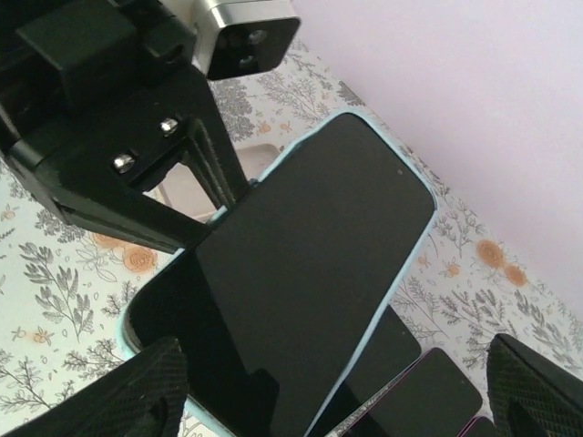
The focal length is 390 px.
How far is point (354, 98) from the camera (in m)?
0.59
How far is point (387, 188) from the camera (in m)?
0.19
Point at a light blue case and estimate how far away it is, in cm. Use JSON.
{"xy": [195, 409], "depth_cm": 12.0}
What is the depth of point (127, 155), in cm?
13.1
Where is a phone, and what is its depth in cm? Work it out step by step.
Pixel: (270, 298)
Opposite edges: (227, 211), (362, 351)
Size in pixels = sqrt((362 - 227)^2 + (351 - 211)^2) = 194 px
Physical size ≈ 7.4 cm
Distance from the camera = focal length * physical size / size in pixels = 390 * 7.4 / 194 = 14.9 cm
